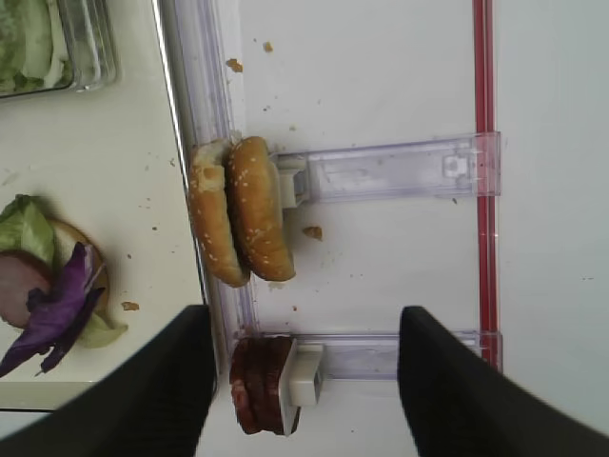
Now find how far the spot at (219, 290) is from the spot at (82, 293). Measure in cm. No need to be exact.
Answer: 9 cm.
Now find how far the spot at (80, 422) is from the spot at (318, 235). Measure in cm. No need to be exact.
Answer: 25 cm.
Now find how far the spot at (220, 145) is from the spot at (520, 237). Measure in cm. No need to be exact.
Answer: 19 cm.
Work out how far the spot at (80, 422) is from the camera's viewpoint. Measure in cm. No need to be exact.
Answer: 7 cm.
